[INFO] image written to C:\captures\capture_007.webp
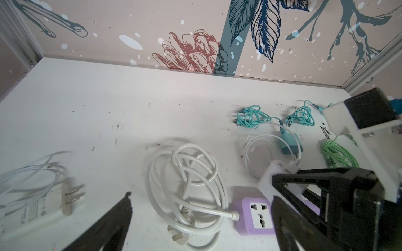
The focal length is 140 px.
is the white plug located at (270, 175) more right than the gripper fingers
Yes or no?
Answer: yes
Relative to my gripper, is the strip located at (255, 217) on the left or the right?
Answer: right
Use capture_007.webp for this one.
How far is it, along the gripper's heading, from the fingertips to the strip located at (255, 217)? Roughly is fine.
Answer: about 0.07m
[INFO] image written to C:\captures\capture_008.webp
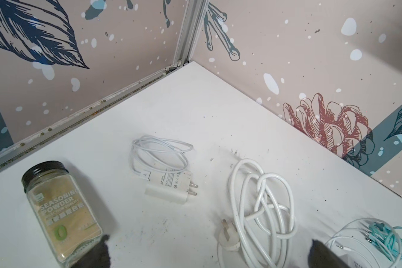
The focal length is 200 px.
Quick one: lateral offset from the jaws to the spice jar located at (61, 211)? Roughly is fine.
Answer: left: 0.15m
